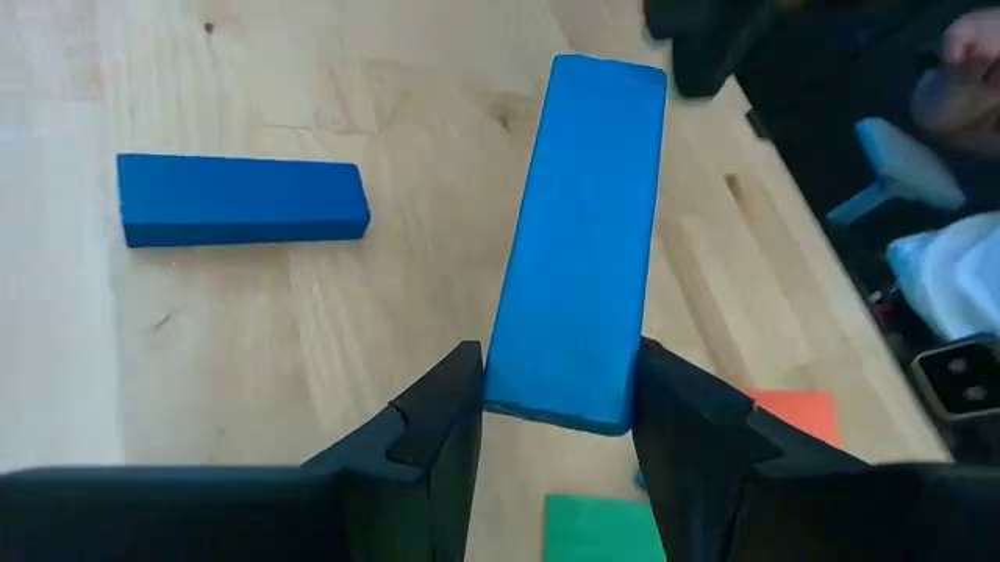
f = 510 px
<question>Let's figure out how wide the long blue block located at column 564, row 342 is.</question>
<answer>Around 1.1 inches across.</answer>
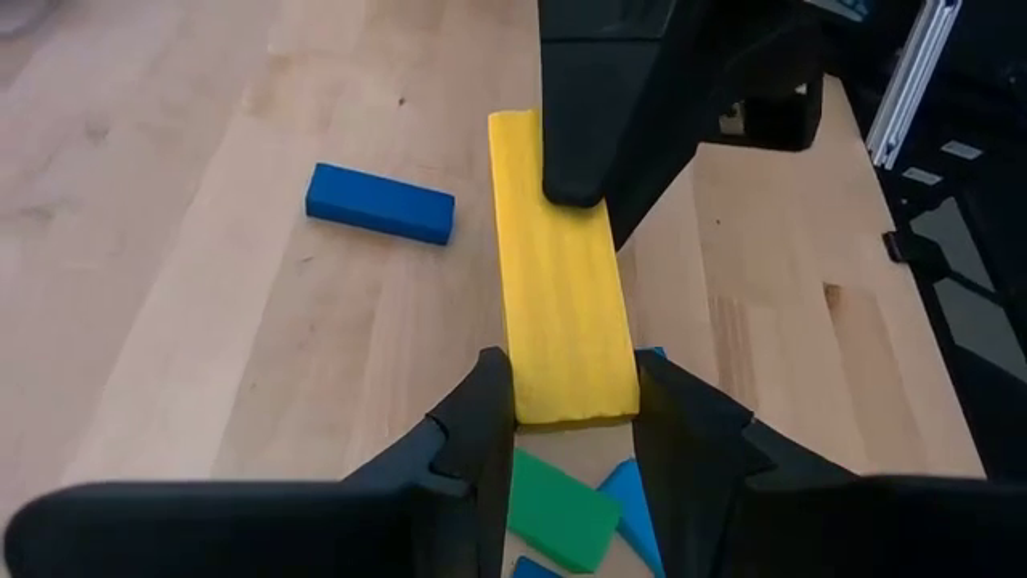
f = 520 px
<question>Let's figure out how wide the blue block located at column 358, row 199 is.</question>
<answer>Around 1.1 inches across.</answer>
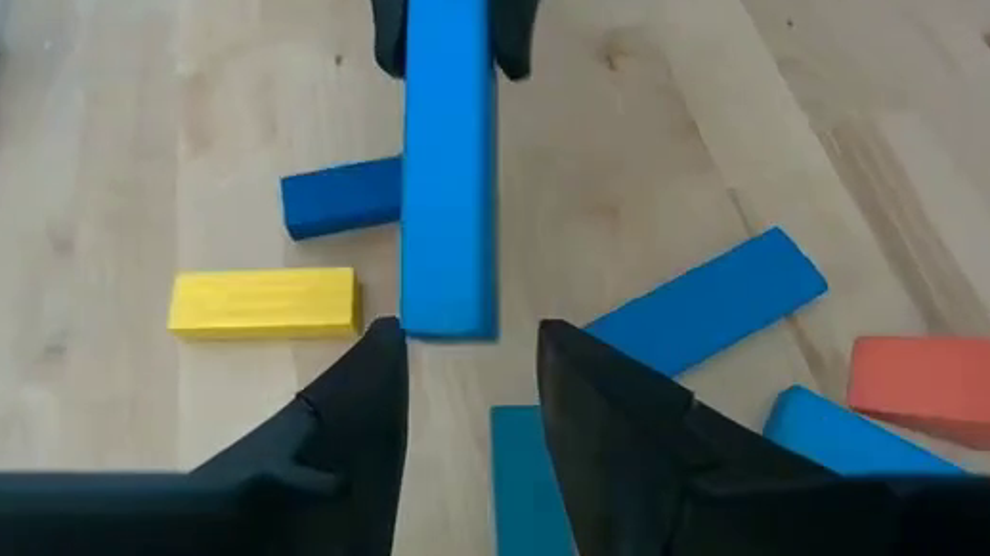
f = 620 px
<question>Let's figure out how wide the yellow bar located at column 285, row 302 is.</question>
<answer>Around 1.0 inches across.</answer>
